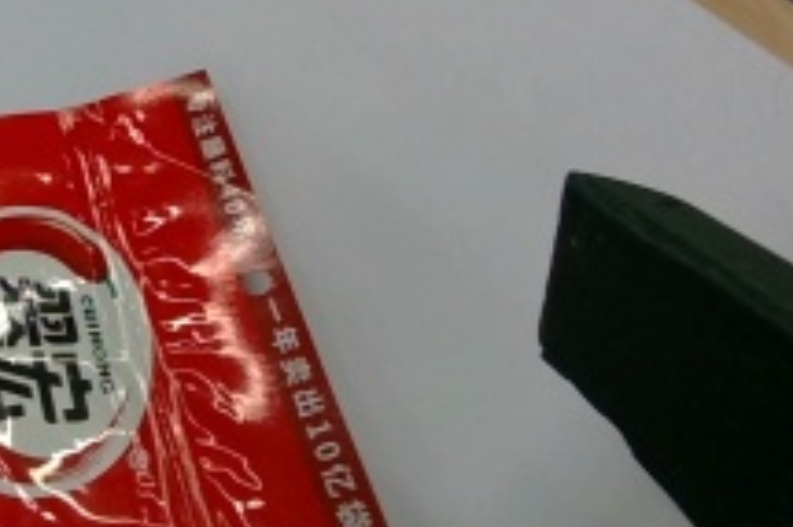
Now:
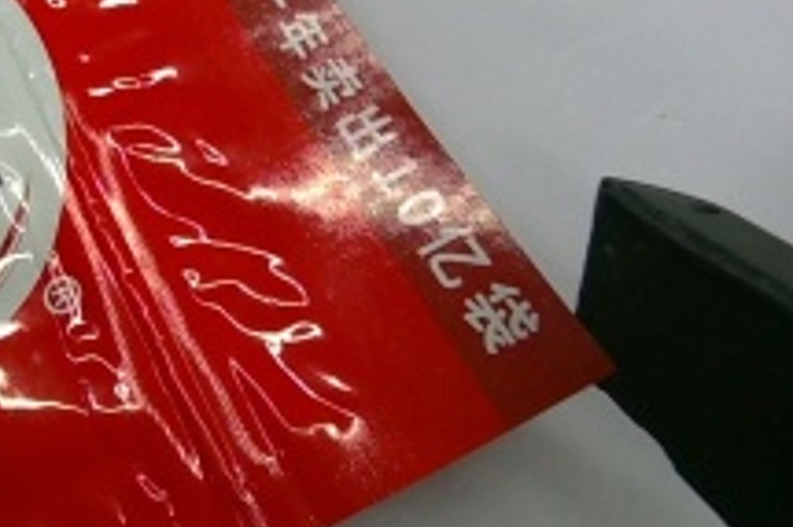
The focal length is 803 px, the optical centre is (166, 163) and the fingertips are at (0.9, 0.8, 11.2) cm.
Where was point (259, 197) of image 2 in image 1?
[246, 425]
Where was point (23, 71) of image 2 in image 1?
[134, 325]
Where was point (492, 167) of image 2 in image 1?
[366, 443]
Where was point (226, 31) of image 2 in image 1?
[245, 327]
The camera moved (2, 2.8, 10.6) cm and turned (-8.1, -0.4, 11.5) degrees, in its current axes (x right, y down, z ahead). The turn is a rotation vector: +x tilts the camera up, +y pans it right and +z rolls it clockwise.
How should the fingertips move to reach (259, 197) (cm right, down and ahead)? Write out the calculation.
In image 1: (246, 425)
Lens distortion: small
Corrected for the turn = (246, 425) rotated by (8.1, 0.4, -11.5) degrees = (287, 284)
Shift in y = 284 - 197 = 87 px
Pixels from centre = 284 - 163 = 121 px
Depth = (focal length * move down - pixels from centre * move ahead) / shift = (803 * 2.8 - 121 * 10.6) / 87 = (2248.4 - 1282.6) / 87 = 965.8 / 87 = 11.1 cm
Right of the camera = (x - centre x) * depth / focal length = (259 - 166) * 11.1 / 803 = 1.3 cm
Down from the camera = (y - centre y) * depth / focal length = (197 - 163) * 11.1 / 803 = 0.5 cm
From the fingertips = (right, down, depth) - fingertips = (1.3, 0.5, 11.1) - (0.9, 0.8, 11.2) = (0.4, -0.3, -0.1) cm
Between the fingers? yes
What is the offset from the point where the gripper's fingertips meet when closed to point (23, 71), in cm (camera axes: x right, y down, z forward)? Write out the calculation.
In image 1: (134, 325)
Lens distortion: small
Corrected for the turn = (134, 325) rotated by (8.1, 0.4, -11.5) degrees = (161, 213)
Shift in y = 213 - 71 = 142 px
Pixels from centre = 213 - 163 = 50 px
Depth = (focal length * move down - pixels from centre * move ahead) / shift = (803 * 2.8 - 50 * 10.6) / 142 = (2248.4 - 530) / 142 = 1718.4 / 142 = 12.1 cm
Right of the camera = (x - centre x) * depth / focal length = (23 - 166) * 12.1 / 803 = -2.2 cm
Down from the camera = (y - centre y) * depth / focal length = (71 - 163) * 12.1 / 803 = -1.4 cm
From the fingertips = (right, down, depth) - fingertips = (-2.2, -1.4, 12.1) - (0.9, 0.8, 11.2) = (-3.1, -2.2, 0.9) cm
Between the fingers? no
